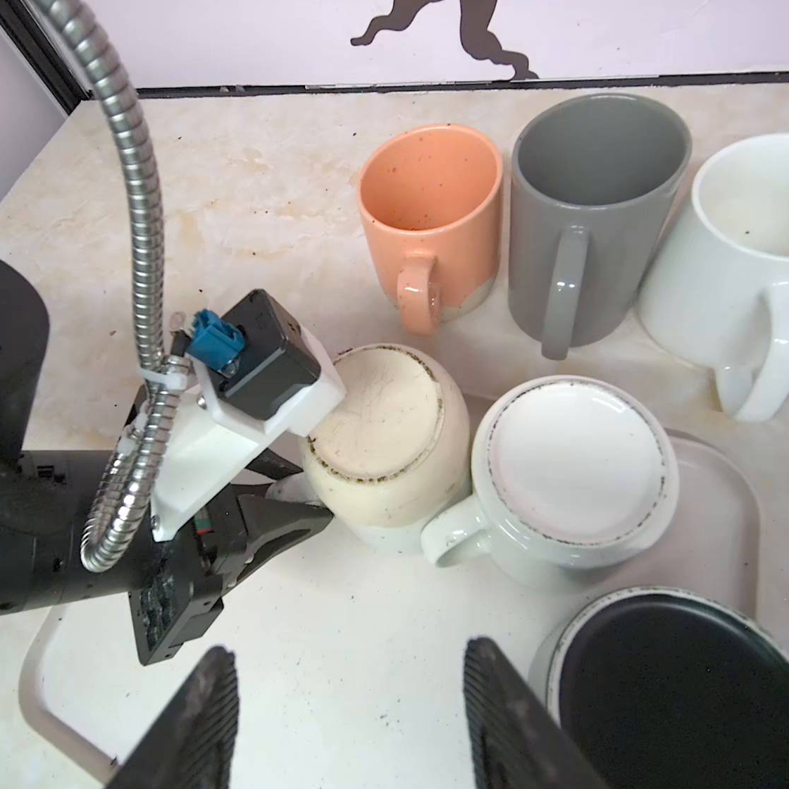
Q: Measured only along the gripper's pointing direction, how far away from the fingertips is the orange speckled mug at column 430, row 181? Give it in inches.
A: around 11.7 in
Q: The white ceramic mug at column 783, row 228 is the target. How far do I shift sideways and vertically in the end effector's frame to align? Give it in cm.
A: right 24.5 cm; up 4.8 cm
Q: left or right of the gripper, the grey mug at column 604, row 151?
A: right
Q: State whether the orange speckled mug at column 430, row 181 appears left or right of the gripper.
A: right
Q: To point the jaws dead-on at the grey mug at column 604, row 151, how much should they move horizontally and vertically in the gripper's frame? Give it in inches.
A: right 5.8 in; up 3.3 in
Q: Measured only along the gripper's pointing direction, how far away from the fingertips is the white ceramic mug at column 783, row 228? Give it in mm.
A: around 208 mm
